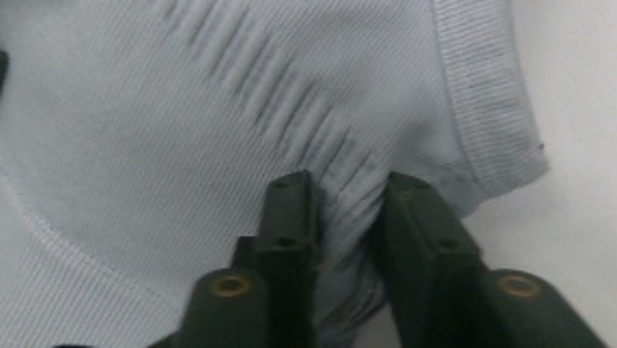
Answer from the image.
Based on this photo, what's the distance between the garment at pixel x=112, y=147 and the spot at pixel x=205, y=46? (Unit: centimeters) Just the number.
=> 2.9
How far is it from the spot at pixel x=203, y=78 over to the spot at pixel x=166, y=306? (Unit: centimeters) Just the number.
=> 5.1
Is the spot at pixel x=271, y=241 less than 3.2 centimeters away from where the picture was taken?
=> no
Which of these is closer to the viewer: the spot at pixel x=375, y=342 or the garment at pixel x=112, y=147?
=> garment at pixel x=112, y=147
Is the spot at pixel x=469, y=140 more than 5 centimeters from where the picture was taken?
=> yes
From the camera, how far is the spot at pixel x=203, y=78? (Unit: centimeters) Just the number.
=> 9.6
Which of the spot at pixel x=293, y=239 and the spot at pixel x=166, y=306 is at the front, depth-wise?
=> spot at pixel x=293, y=239
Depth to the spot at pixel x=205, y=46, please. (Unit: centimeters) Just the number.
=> 9.7
